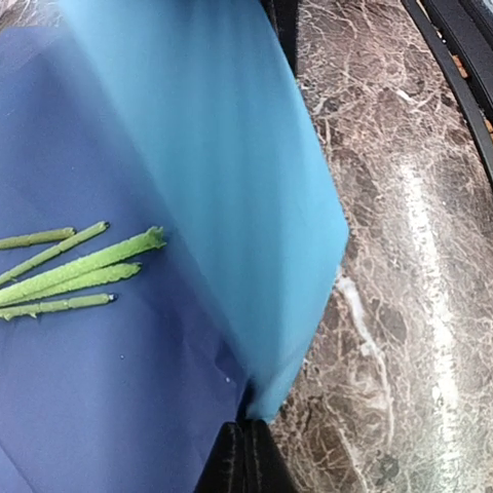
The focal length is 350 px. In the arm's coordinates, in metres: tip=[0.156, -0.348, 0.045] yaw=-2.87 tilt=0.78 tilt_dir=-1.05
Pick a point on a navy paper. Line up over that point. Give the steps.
Navy paper: at (112, 397)
Where the gripper would land: (266, 418)
Error right in the picture ≈ -0.069 m
Error up in the picture ≈ 0.005 m
Picture right, in the arm's axes = (cos(yaw), sin(yaw)) = (cos(-2.87), sin(-2.87)) = (-0.963, -0.268)
Picture up, in the arm's axes = (-sin(yaw), cos(yaw)) = (0.268, -0.963)
Move = error right × picture right + error up × picture up = -0.069 × (-0.963, -0.268) + 0.005 × (0.268, -0.963) = (0.068, 0.014) m
New position = tip + move = (0.156, -0.348) + (0.068, 0.014) = (0.224, -0.334) m
Length of the move = √(0.068² + 0.014²) = 0.069 m
Lined up already (within 0.02 m)? 0.069 ≥ 0.02, so no
